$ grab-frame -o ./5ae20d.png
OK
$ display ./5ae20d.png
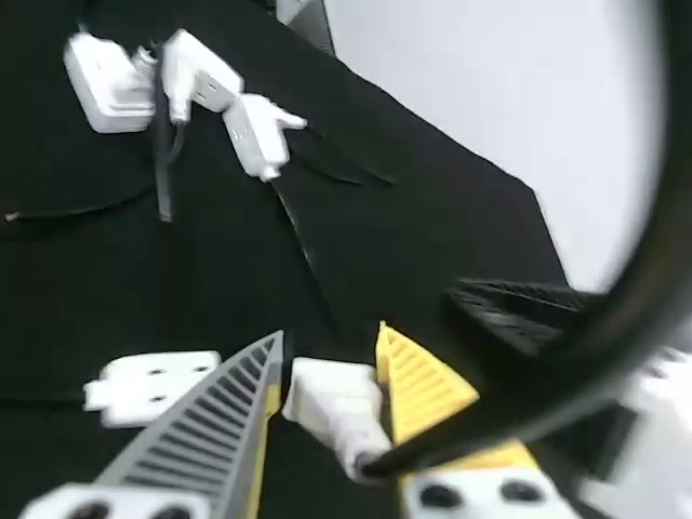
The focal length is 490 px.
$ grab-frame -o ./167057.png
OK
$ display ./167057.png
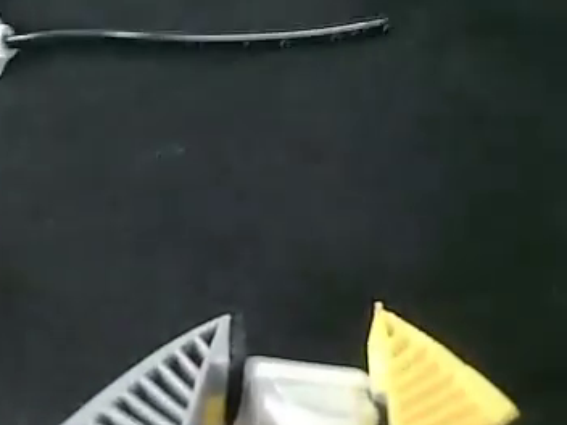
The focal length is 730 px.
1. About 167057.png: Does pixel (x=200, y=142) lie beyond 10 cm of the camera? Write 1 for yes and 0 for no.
1
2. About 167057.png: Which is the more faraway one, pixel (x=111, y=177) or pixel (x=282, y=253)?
pixel (x=111, y=177)
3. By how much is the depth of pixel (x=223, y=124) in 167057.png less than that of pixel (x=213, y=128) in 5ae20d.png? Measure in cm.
9.8
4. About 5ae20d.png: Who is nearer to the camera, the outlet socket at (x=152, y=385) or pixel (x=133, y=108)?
outlet socket at (x=152, y=385)
